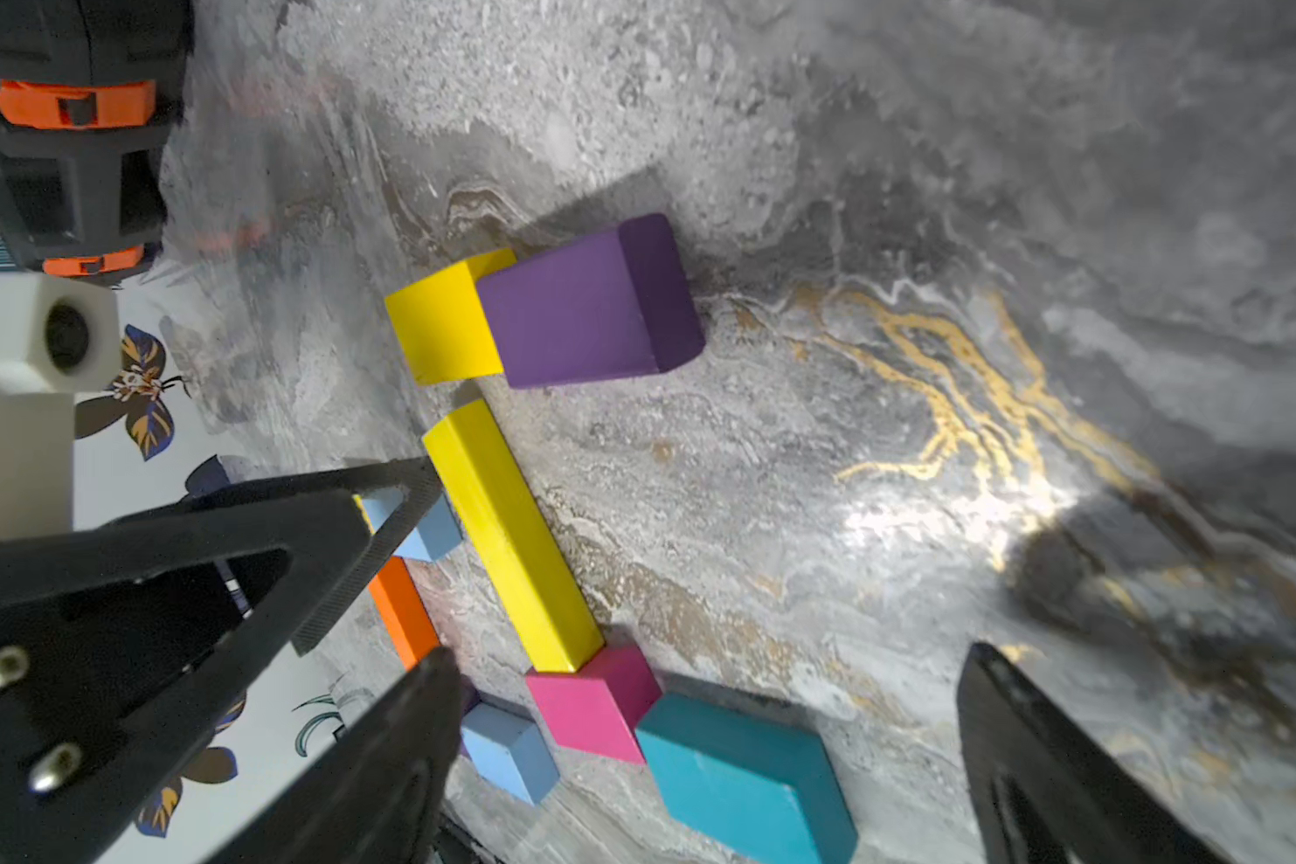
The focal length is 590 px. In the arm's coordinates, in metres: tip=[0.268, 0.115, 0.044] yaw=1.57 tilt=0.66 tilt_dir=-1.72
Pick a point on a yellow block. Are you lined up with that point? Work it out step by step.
Yellow block: pixel (470, 454)
Where the gripper would land if lowered vertically: (836, 544)
Gap right in the image: about -0.124 m
Gap up in the image: about -0.020 m, ignoring height (the point only appears above the landing spot because of the viewpoint)
Image right, in the arm's axes = (cos(yaw), sin(yaw)) = (cos(1.57), sin(1.57)) = (0.001, 1.000)
Image up, in the arm's axes = (-sin(yaw), cos(yaw)) = (-1.000, 0.001)
Move = gap right * image right + gap up * image up = -0.124 * (0.001, 1.000) + (-0.020) * (-1.000, 0.001) = (0.020, -0.124) m
Target = tip + move = (0.268, 0.115) + (0.020, -0.124) = (0.288, -0.009) m
Distance to move = sqrt(0.020^2 + (-0.124)^2) = 0.126 m
Lined up (within 0.02 m)? 0.126 >= 0.02, so no
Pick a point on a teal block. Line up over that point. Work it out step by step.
Teal block: pixel (744, 775)
Where the gripper would land if lowered vertically: (836, 544)
Gap right in the image: about -0.013 m
Gap up in the image: about -0.064 m
Image right, in the arm's axes = (cos(yaw), sin(yaw)) = (cos(1.57), sin(1.57)) = (0.001, 1.000)
Image up, in the arm's axes = (-sin(yaw), cos(yaw)) = (-1.000, 0.001)
Move = gap right * image right + gap up * image up = -0.013 * (0.001, 1.000) + (-0.064) * (-1.000, 0.001) = (0.064, -0.013) m
Target = tip + move = (0.268, 0.115) + (0.064, -0.013) = (0.332, 0.102) m
Distance to move = sqrt(0.064^2 + (-0.013)^2) = 0.065 m
Lined up to begin with (within 0.02 m)? 0.065 >= 0.02, so no
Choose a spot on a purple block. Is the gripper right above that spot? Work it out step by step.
Purple block: pixel (592, 308)
Where the gripper would land if lowered vertically: (836, 544)
Gap right in the image: about -0.054 m
Gap up in the image: about 0.042 m
Image right, in the arm's axes = (cos(yaw), sin(yaw)) = (cos(1.57), sin(1.57)) = (0.001, 1.000)
Image up, in the arm's axes = (-sin(yaw), cos(yaw)) = (-1.000, 0.001)
Move = gap right * image right + gap up * image up = -0.054 * (0.001, 1.000) + 0.042 * (-1.000, 0.001) = (-0.042, -0.054) m
Target = tip + move = (0.268, 0.115) + (-0.042, -0.054) = (0.226, 0.061) m
Distance to move = sqrt((-0.042)^2 + (-0.054)^2) = 0.068 m
Lined up (within 0.02 m)? 0.068 >= 0.02, so no
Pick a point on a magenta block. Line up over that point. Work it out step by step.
Magenta block: pixel (592, 705)
Where the gripper would land if lowered vertically: (836, 544)
Gap right in the image: about -0.072 m
Gap up in the image: about -0.088 m
Image right, in the arm's axes = (cos(yaw), sin(yaw)) = (cos(1.57), sin(1.57)) = (0.001, 1.000)
Image up, in the arm's axes = (-sin(yaw), cos(yaw)) = (-1.000, 0.001)
Move = gap right * image right + gap up * image up = -0.072 * (0.001, 1.000) + (-0.088) * (-1.000, 0.001) = (0.088, -0.072) m
Target = tip + move = (0.268, 0.115) + (0.088, -0.072) = (0.356, 0.043) m
Distance to move = sqrt(0.088^2 + (-0.072)^2) = 0.114 m
Lined up to begin with (within 0.02 m)? 0.114 >= 0.02, so no
